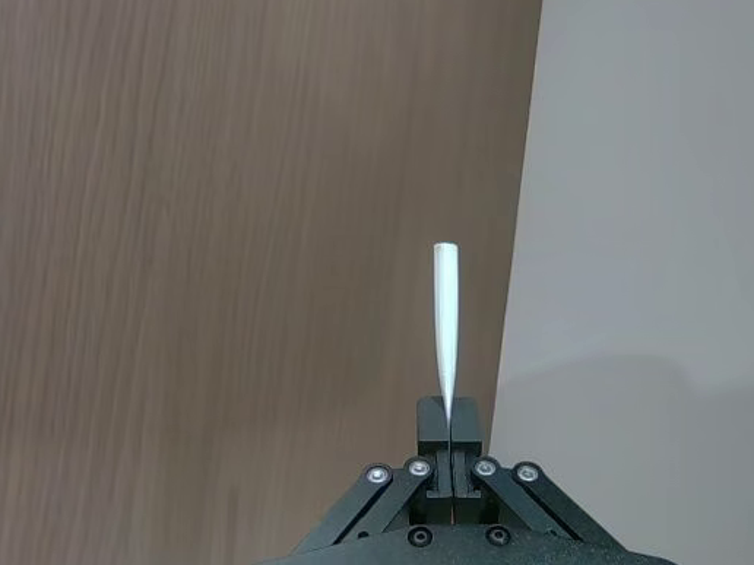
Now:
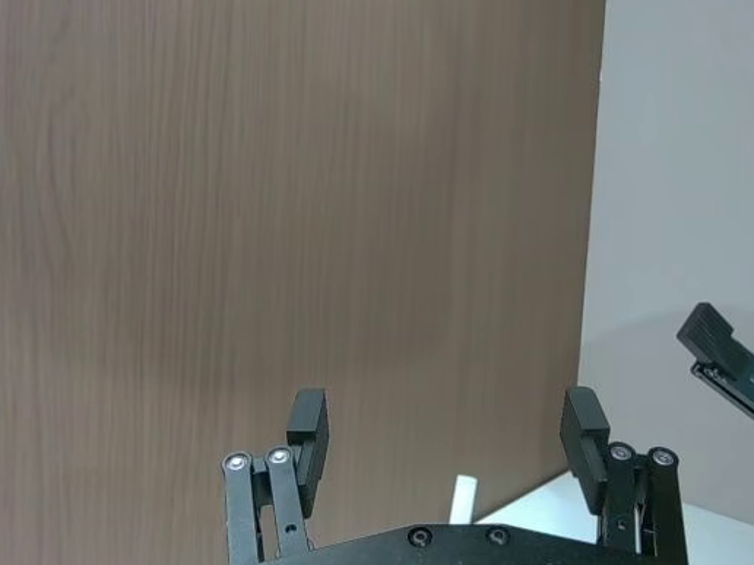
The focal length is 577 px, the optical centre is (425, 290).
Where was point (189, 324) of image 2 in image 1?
[86, 361]
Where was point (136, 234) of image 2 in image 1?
[21, 231]
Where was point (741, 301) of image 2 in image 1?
[661, 347]
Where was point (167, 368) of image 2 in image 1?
[50, 423]
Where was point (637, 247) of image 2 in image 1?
[560, 289]
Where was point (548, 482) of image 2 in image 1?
hidden
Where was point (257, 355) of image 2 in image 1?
[174, 403]
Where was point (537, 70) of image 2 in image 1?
[477, 98]
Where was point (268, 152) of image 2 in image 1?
[207, 143]
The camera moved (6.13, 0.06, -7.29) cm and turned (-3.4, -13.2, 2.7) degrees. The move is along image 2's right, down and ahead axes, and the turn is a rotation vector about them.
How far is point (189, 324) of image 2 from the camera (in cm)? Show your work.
In image 1: (86, 361)
Lens distortion: small
Corrected for the turn = (86, 361) rotated by (3.4, 13.2, -2.7) degrees = (250, 332)
Shift in x = 250 − 189 = 61 px
Pixels from centre = 250 − 425 = -175 px
Depth = (focal length × move right − pixels from centre × move ahead) ÷ shift = (577 × 6.13 − (-175) × (-7.29)) ÷ 61 = (3537.01 − 1275.75) ÷ 61 = 2261.26 ÷ 61 = 37.1 cm
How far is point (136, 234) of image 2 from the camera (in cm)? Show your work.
In image 1: (21, 231)
Lens distortion: small
Corrected for the turn = (21, 231) rotated by (3.4, 13.2, -2.7) degrees = (190, 219)
Shift in x = 190 − 136 = 54 px
Pixels from centre = 190 − 425 = -235 px
Depth = (focal length × move right − pixels from centre × move ahead) ÷ shift = (577 × 6.13 − (-235) × (-7.29)) ÷ 54 = (3537.01 − 1713.15) ÷ 54 = 1823.86 ÷ 54 = 33.8 cm
